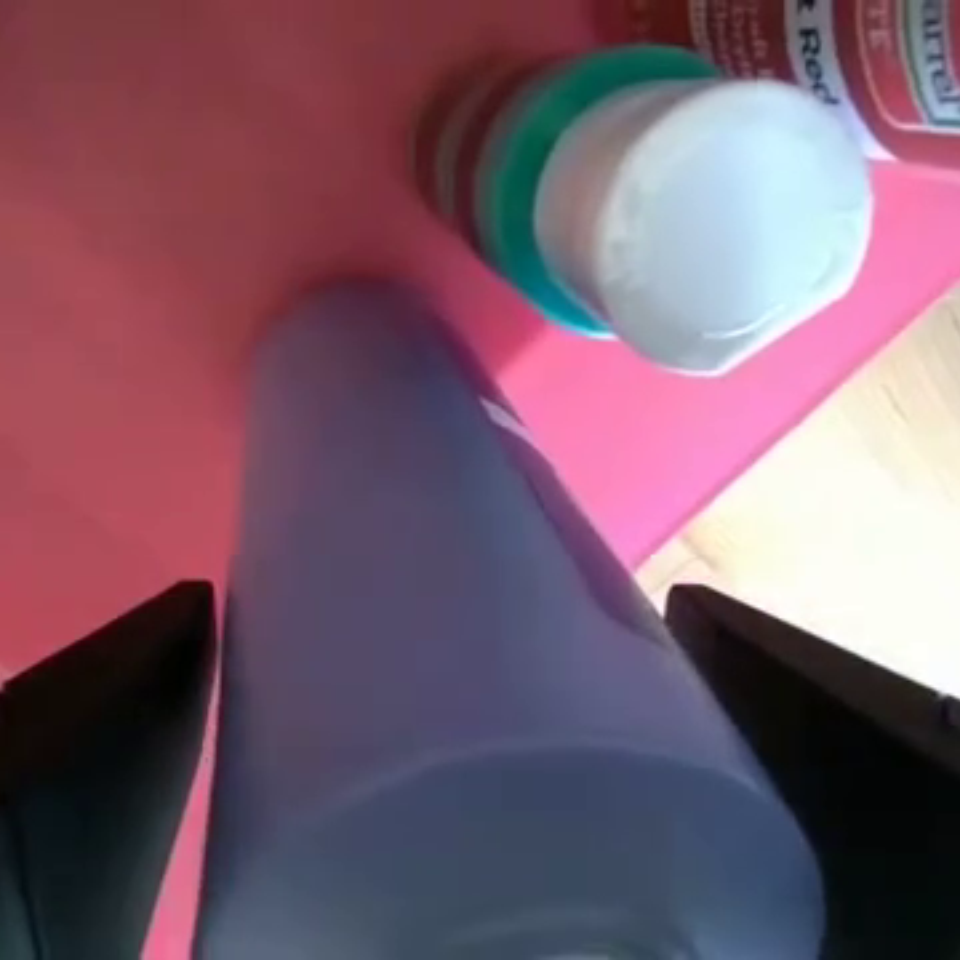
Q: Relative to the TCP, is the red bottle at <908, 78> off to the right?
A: Yes
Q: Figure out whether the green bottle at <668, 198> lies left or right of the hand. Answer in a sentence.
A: The green bottle at <668, 198> lies to the gripper's right.
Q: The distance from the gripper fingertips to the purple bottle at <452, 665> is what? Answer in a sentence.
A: The purple bottle at <452, 665> sits 4.4 cm from the gripper's fingertips.
